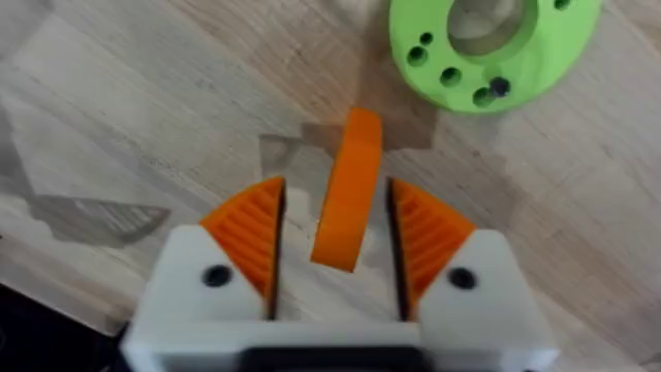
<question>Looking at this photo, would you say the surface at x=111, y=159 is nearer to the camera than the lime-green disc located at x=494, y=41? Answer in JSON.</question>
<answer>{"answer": false}</answer>
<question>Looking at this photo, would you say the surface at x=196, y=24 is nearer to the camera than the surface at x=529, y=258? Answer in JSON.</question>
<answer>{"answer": true}</answer>
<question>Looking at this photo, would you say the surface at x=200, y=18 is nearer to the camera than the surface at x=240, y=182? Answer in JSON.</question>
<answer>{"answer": true}</answer>
